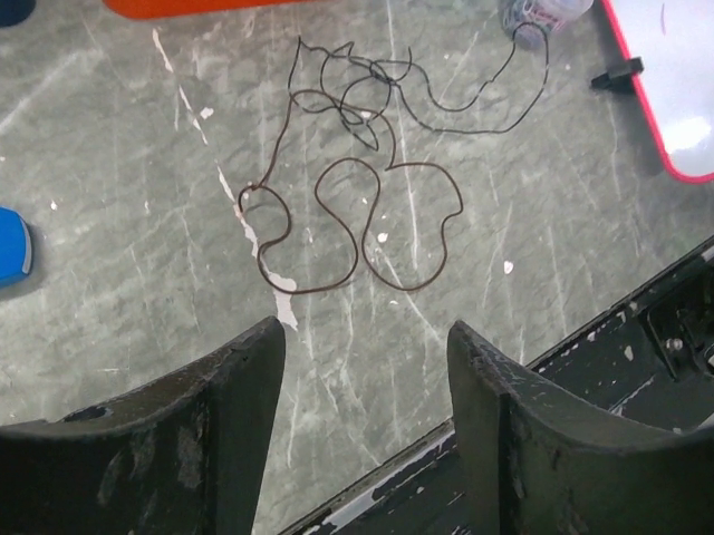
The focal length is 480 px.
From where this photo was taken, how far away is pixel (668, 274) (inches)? 17.1 in
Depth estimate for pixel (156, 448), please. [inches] 2.6 in
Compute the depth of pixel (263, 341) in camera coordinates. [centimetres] 12.4 cm
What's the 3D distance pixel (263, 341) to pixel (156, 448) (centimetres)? 5.7 cm
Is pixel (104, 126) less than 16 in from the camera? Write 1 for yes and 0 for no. 1
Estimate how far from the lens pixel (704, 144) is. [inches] 15.5 in
